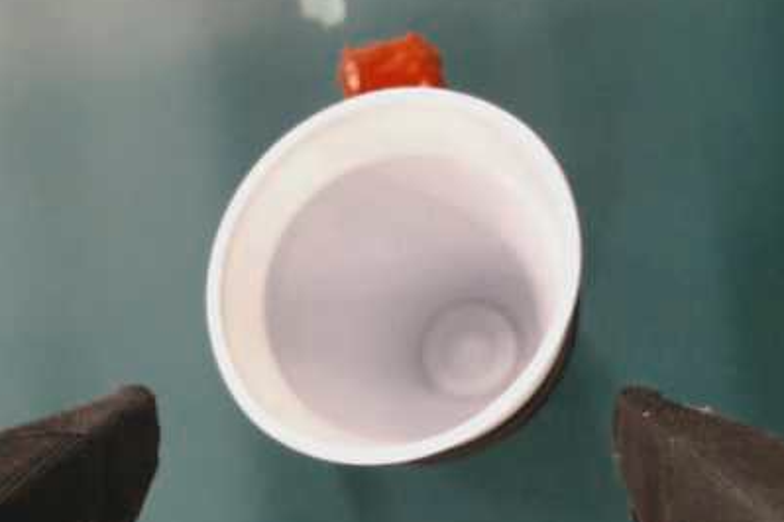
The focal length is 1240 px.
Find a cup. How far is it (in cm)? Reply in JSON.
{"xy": [393, 275], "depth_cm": 29.9}
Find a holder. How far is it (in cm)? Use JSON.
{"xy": [390, 65], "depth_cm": 26.8}
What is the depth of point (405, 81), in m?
0.267
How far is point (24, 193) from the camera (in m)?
0.334
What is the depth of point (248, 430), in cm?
32.8
